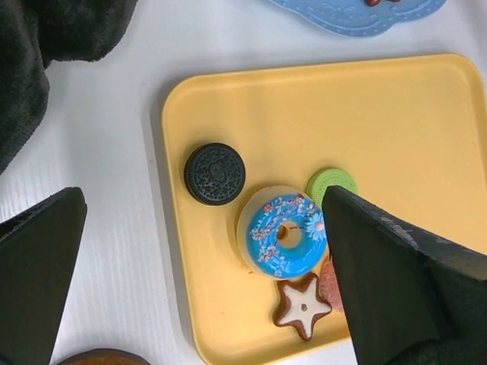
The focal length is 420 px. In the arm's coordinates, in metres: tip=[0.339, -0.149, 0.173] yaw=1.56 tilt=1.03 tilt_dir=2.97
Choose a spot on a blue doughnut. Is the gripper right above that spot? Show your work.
Blue doughnut: at (285, 263)
Going straight down, the gripper lands at: (147, 194)
Error right in the picture ≈ 0.096 m
Error up in the picture ≈ -0.049 m
Picture right, in the arm's axes = (cos(yaw), sin(yaw)) = (cos(1.56), sin(1.56)) = (0.011, 1.000)
Picture up, in the arm's axes = (-sin(yaw), cos(yaw)) = (-1.000, 0.011)
Move = error right × picture right + error up × picture up = 0.096 × (0.011, 1.000) + (-0.049) × (-1.000, 0.011) = (0.050, 0.095) m
Goal = tip + move = (0.339, -0.149) + (0.050, 0.095) = (0.389, -0.054) m
Length of the move = √(0.050² + 0.095²) = 0.107 m
Lined up (within 0.02 m)? 0.107 ≥ 0.02, so no
